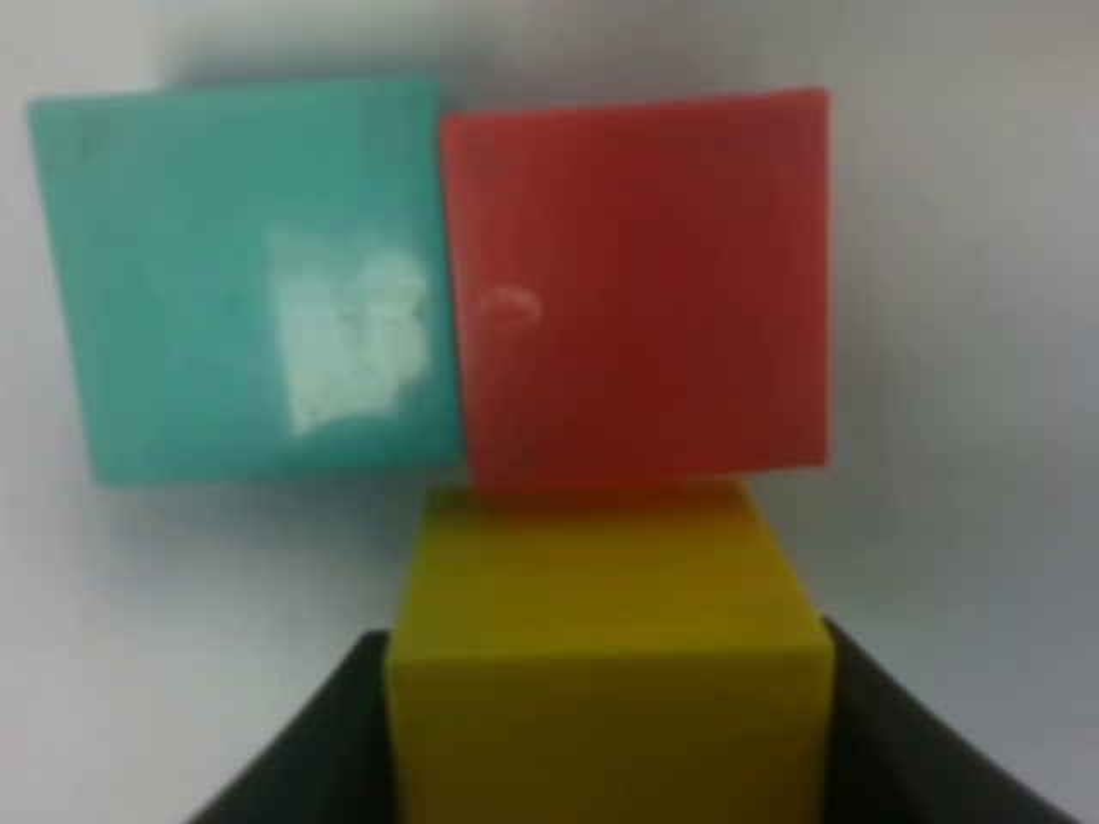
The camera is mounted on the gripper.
<question>How much distance lies between the loose teal block at 260,275 and the yellow block at 610,661, point to point (centimeters)? Roughly is fine.</question>
<answer>Measured point to point, the loose teal block at 260,275 and the yellow block at 610,661 are 5 centimetres apart.</answer>
<question>I'm wondering whether the red block at 636,285 is less wide than 8 centimetres.</question>
<answer>Yes.</answer>
